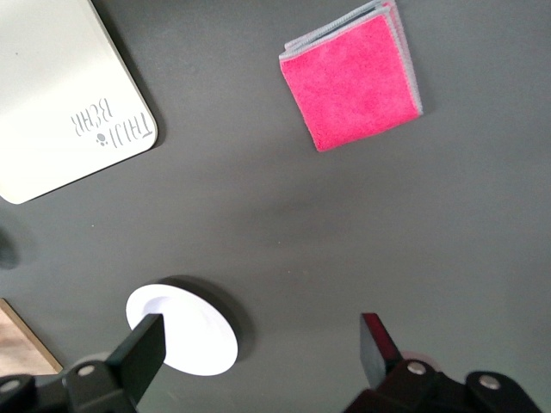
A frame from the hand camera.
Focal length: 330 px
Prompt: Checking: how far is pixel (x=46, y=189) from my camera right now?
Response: Pixel (x=46, y=189) sits about 0.565 metres away.

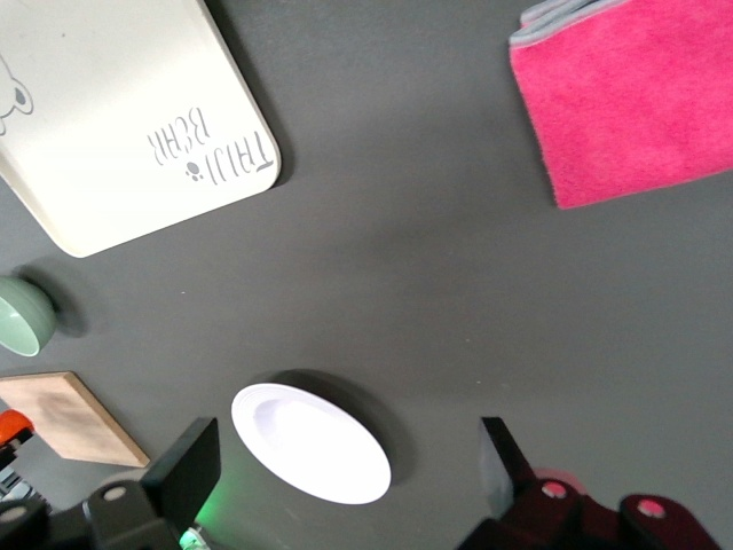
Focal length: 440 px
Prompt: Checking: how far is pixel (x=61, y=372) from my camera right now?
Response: Pixel (x=61, y=372) sits about 0.800 metres away.

